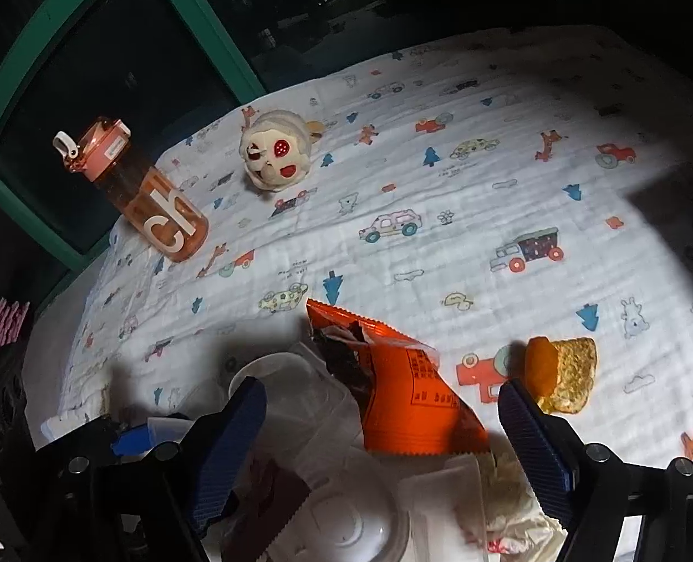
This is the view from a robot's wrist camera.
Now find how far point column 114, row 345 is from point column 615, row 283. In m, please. 0.563 m
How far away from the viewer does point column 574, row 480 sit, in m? 0.058 m
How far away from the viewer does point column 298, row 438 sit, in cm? 16.1 cm
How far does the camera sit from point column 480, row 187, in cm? 26.7 cm
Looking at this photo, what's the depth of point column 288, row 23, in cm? 41.2 cm
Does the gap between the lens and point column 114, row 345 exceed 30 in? no
